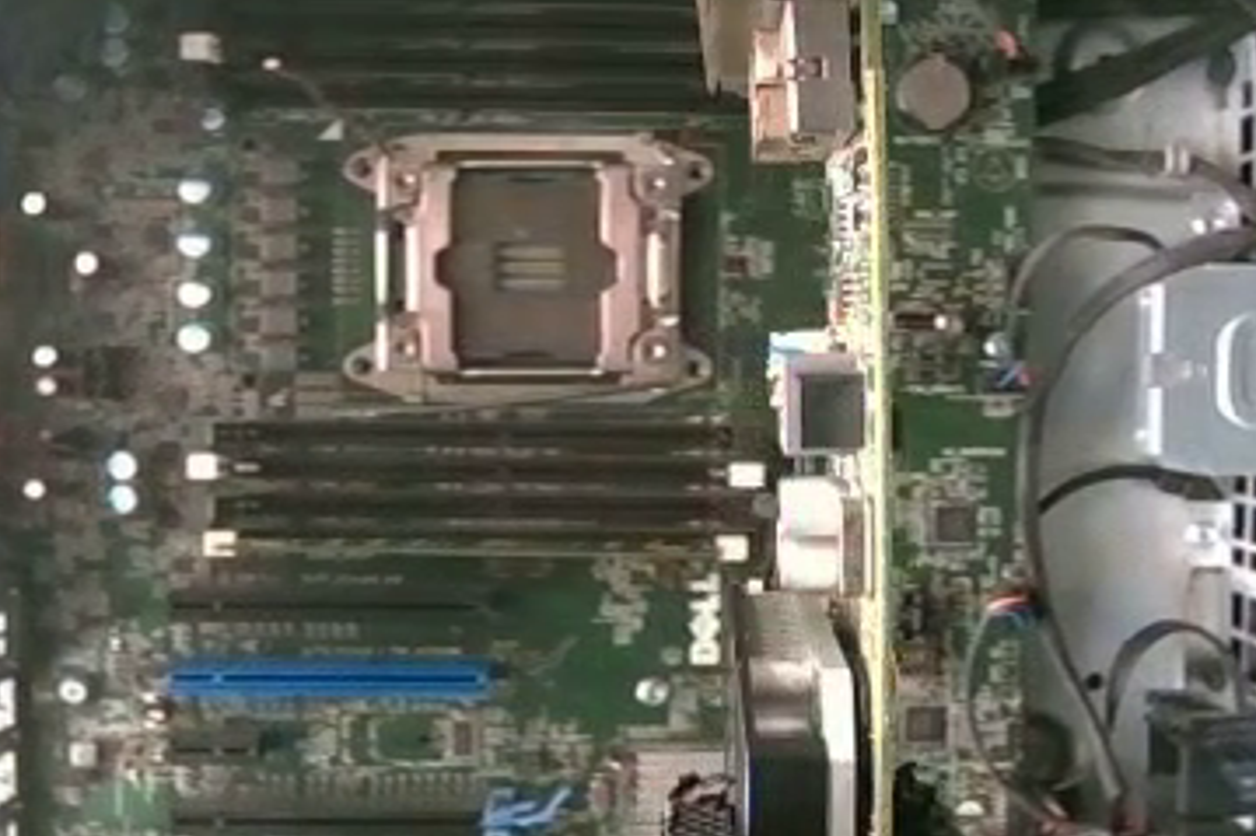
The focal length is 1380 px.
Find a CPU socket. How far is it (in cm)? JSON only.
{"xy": [526, 250], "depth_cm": 38.8}
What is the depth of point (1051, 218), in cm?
40.5
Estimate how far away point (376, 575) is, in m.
0.390
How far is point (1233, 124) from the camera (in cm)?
40.8
